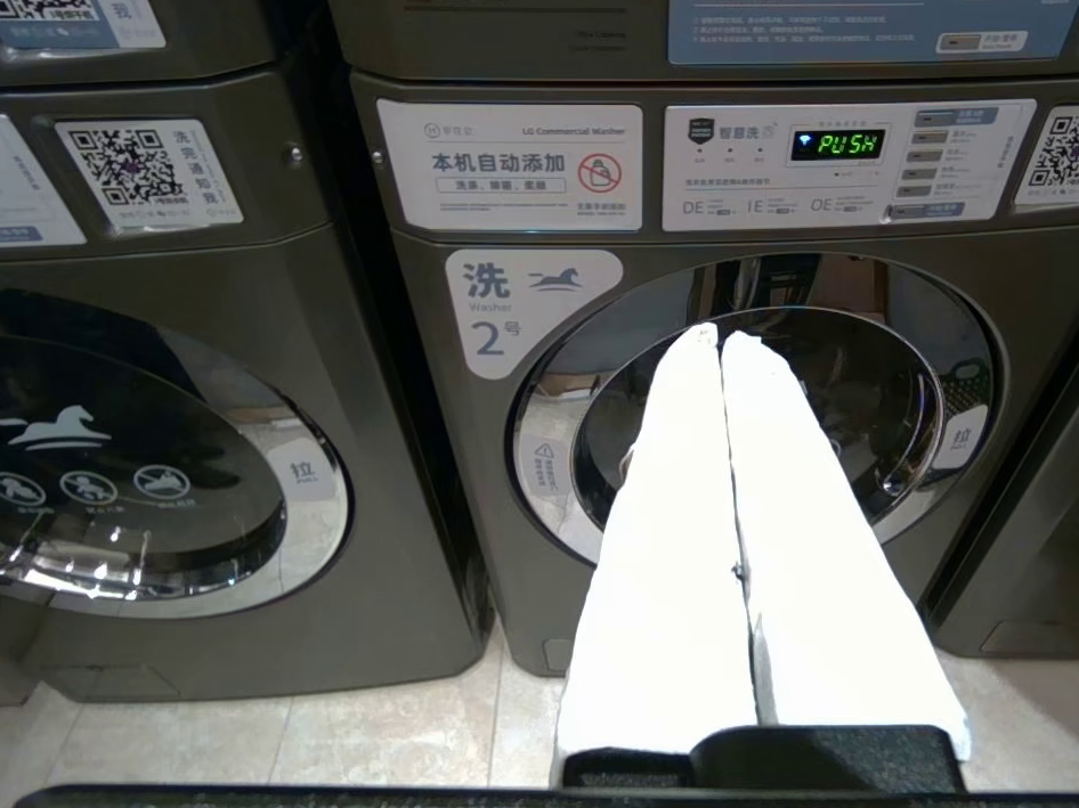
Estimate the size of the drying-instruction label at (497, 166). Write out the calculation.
Real size ≈ 18.8 cm
Endpoints: (391, 164), (641, 170)
Size in pixels = √((641 − 391)² + (170 − 164)²) = 250 px
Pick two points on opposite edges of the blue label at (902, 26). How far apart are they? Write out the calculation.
Real size ≈ 27.9 cm
Endpoints: (668, 26), (1071, 26)
Size in pixels = 1071 − 668 = 403 px
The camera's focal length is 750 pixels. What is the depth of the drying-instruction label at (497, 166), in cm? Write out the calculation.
Distance = focal length × real size ÷ size in pixels = 750 × 18.8 ÷ 250 = 56.4 cm
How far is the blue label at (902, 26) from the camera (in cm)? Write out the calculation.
Distance = focal length × real size ÷ size in pixels = 750 × 27.9 ÷ 403 = 51.9 cm
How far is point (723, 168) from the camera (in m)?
0.568
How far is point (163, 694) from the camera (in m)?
1.164
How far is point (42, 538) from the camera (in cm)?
86.8
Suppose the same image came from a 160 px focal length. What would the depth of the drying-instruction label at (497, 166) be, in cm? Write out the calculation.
Distance = focal length × real size ÷ size in pixels = 160 × 18.8 ÷ 250 = 12.0 cm
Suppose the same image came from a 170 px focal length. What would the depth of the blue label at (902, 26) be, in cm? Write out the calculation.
Distance = focal length × real size ÷ size in pixels = 170 × 27.9 ÷ 403 = 11.8 cm
